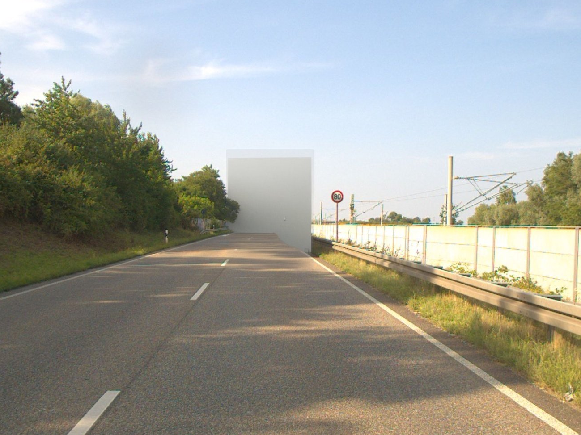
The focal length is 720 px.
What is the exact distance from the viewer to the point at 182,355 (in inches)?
327

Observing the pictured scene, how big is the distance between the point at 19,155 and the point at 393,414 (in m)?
33.8

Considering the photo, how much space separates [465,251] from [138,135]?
1056 inches

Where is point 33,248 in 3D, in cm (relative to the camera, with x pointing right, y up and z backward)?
(-1052, -119, -2937)

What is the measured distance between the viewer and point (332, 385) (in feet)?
22.9

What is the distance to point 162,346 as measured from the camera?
8919 millimetres

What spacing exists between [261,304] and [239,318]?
6.89 feet

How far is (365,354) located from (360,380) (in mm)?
1419

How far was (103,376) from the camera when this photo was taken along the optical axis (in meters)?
7.21

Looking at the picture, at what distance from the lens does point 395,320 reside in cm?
1188

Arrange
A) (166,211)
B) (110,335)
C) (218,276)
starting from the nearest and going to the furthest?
(110,335) → (218,276) → (166,211)

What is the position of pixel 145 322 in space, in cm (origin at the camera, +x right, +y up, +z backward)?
(-225, -154, -1111)

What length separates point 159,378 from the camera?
23.3ft

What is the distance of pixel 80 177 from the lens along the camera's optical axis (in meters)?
38.6

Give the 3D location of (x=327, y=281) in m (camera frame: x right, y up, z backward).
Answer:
(1.03, -1.70, -20.24)

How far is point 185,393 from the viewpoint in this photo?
21.6 ft

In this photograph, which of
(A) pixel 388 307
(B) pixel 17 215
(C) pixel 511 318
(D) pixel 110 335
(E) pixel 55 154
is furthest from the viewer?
(E) pixel 55 154

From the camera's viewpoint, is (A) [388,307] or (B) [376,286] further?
(B) [376,286]

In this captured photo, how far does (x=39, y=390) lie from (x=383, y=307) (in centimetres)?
837

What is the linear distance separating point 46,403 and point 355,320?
262 inches

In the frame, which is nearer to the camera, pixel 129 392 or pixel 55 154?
pixel 129 392

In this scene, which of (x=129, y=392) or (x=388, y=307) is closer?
(x=129, y=392)

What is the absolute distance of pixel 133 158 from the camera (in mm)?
55389
